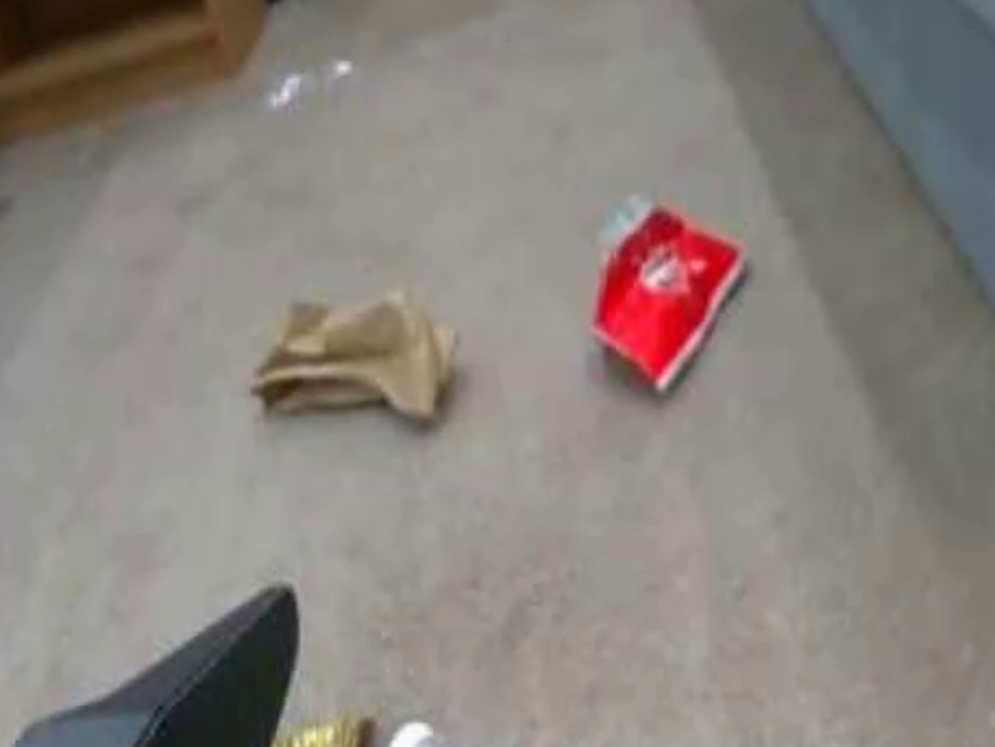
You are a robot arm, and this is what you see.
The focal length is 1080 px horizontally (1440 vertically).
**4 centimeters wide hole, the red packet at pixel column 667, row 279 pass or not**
No

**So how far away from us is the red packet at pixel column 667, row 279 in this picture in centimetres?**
86.3

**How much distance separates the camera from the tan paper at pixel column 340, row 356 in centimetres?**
88.1

